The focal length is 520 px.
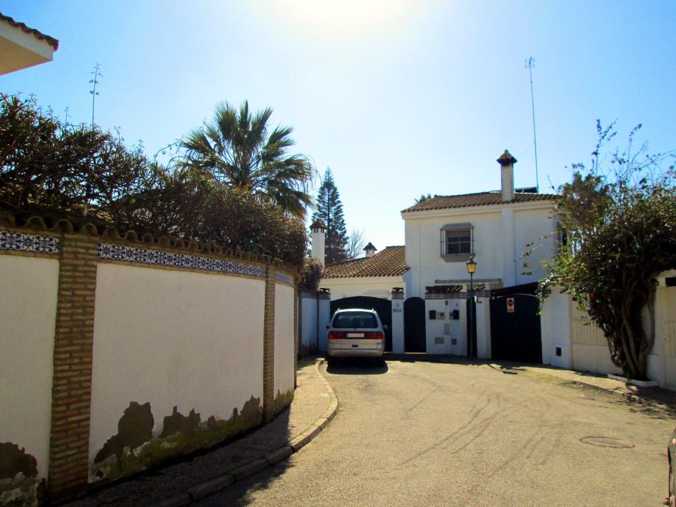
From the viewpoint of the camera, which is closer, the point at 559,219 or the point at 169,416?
the point at 169,416

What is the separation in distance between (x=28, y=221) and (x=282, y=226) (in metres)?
8.92

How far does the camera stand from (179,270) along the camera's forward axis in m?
6.20

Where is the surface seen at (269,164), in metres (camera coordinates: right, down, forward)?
(-2.12, -2.77, 16.11)

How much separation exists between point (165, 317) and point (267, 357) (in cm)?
252

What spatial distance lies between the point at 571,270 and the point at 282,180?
8.59 m

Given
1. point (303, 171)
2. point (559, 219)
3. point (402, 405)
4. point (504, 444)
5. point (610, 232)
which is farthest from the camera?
point (303, 171)

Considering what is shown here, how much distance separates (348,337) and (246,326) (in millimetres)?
7885

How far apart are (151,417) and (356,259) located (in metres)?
26.7

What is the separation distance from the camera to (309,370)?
1448 cm

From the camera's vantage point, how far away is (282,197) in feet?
52.3

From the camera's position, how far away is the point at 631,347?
466 inches

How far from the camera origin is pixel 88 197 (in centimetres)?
761

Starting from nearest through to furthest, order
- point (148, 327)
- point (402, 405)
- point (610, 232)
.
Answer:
1. point (148, 327)
2. point (402, 405)
3. point (610, 232)

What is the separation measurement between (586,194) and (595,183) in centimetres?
30

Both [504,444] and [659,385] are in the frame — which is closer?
[504,444]

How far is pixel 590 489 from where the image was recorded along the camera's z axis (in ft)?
17.2

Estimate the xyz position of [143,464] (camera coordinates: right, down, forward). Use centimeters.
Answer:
(-210, 227, 560)

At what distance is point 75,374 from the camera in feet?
15.9

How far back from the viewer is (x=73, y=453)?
15.7 feet

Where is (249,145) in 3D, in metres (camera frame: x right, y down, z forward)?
(-2.72, -3.33, 16.05)

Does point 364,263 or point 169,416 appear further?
point 364,263

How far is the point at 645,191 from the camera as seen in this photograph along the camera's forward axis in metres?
11.5
